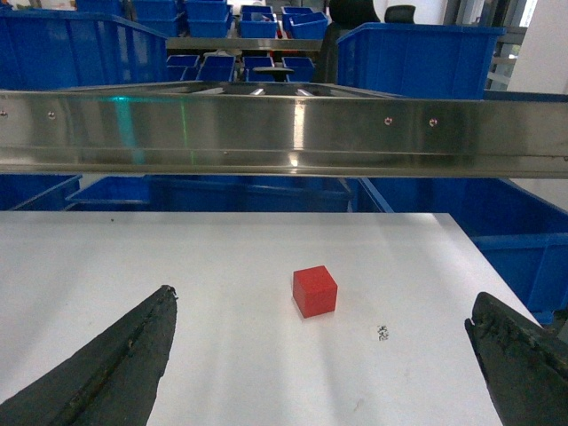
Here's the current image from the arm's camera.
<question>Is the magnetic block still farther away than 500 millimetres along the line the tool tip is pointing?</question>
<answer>No.</answer>
